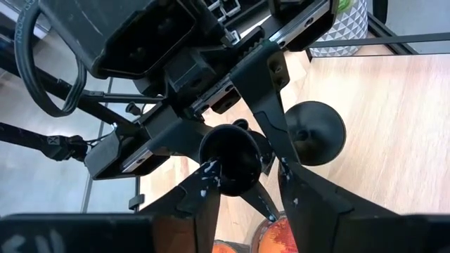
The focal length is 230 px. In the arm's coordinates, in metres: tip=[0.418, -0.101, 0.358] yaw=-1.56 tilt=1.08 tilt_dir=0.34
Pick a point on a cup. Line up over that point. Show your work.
Cup: at (228, 158)
Spot straight below the gripper: (331, 237)
Offset right in the picture ≈ -0.007 m
Offset up in the picture ≈ 0.004 m
Picture right, in the arm's axes = (cos(yaw), sin(yaw)) = (cos(-1.56), sin(-1.56)) = (0.011, -1.000)
Picture up, in the arm's axes = (-sin(yaw), cos(yaw)) = (1.000, 0.011)
Move = offset right × picture right + offset up × picture up = -0.007 × (0.011, -1.000) + 0.004 × (1.000, 0.011) = (0.004, 0.007) m
New position = tip + move = (0.418, -0.101) + (0.004, 0.007) = (0.422, -0.094) m
Length of the move = √(0.004² + 0.007²) = 0.008 m
Lined up to begin with (within 0.02 m)? 0.008 < 0.02, so yes
